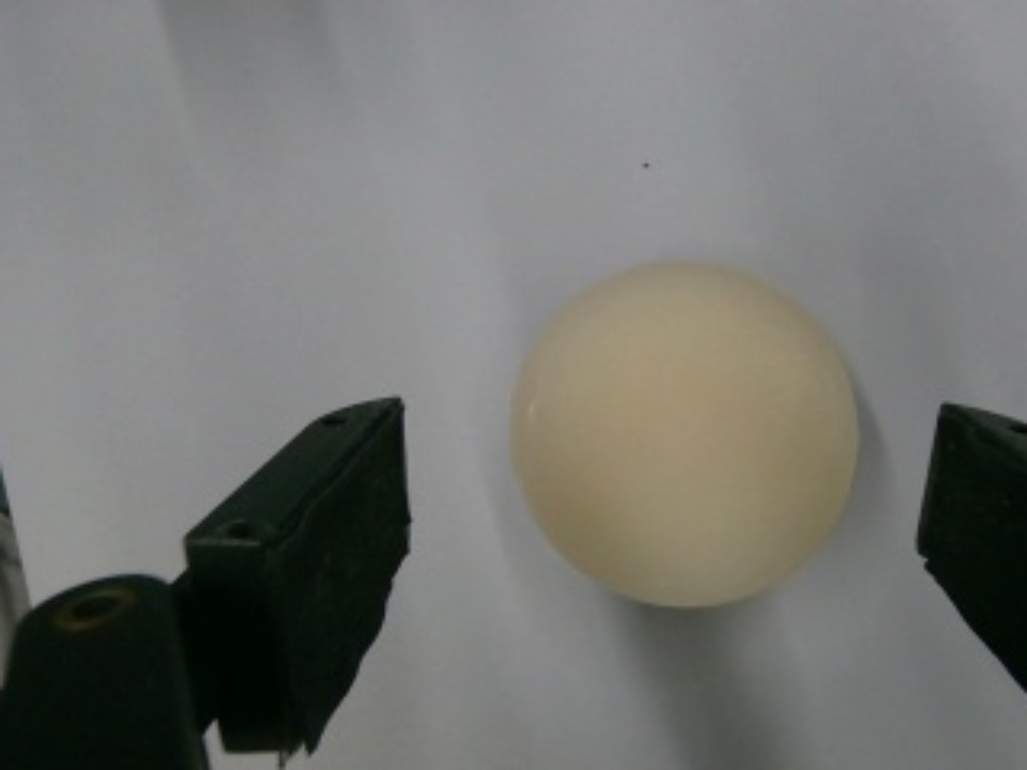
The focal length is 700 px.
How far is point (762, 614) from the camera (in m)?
0.155
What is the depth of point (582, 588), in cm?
15.9
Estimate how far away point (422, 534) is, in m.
0.163
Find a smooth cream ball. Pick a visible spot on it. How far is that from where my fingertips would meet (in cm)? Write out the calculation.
Where the fingertips would meet: at (650, 425), depth ≈ 11.2 cm
Smooth cream ball: at (685, 409), depth ≈ 12.6 cm
Forward = object depth - fingertip depth = 12.6 - 11.2 = 1.4 cm
Right of the fingertips ≈ 0.7 cm
Down from the fingertips ≈ -0.2 cm
Total distance = √(forward² + right² + down²) = √(1.4² + 0.7² + (-0.2)²) = 1.6 cm
